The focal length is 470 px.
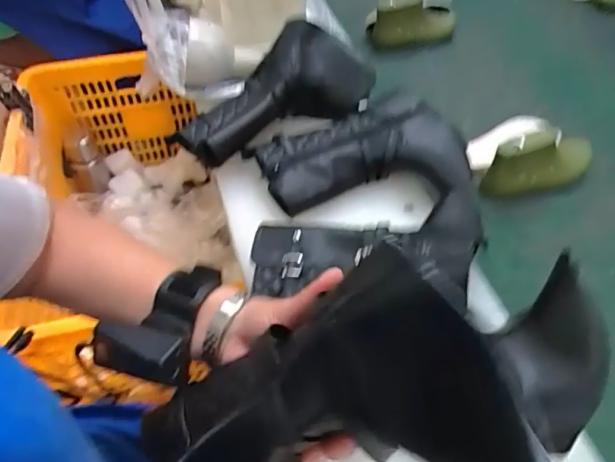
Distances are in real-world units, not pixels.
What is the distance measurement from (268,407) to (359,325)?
0.07 meters

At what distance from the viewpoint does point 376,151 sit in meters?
0.57

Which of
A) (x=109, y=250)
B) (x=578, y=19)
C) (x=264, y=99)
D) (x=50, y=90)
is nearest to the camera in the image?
(x=109, y=250)

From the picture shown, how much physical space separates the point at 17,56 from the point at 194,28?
0.56m

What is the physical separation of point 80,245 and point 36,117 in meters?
0.66

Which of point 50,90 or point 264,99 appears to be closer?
point 264,99

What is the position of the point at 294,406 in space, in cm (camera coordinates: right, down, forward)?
(-0.6, 7.9, 21.6)

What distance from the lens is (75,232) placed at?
359 mm

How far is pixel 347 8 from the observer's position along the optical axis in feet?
4.32

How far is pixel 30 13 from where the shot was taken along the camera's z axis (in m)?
0.92

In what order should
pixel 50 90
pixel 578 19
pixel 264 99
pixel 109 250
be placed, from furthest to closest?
pixel 578 19 → pixel 50 90 → pixel 264 99 → pixel 109 250

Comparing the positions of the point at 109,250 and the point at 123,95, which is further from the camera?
the point at 123,95

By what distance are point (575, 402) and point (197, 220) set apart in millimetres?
752

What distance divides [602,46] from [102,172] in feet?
3.55

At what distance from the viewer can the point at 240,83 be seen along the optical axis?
0.66 m

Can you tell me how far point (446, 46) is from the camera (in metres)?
0.99

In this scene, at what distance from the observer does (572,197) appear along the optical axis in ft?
2.11

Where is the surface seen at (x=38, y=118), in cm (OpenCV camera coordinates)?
(-50.7, -21.1, 88.3)

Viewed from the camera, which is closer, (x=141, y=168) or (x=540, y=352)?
(x=540, y=352)

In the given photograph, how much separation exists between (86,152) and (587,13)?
1118 millimetres

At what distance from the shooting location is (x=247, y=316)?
1.046ft

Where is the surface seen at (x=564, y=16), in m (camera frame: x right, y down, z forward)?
(0.566, -0.475, 1.044)

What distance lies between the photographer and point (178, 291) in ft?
1.10
